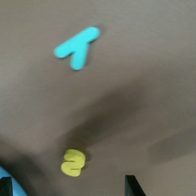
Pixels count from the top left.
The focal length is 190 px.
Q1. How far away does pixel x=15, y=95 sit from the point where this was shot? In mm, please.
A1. 164 mm.

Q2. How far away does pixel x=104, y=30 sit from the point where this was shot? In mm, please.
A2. 144 mm.

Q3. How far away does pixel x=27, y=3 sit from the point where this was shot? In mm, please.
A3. 142 mm.

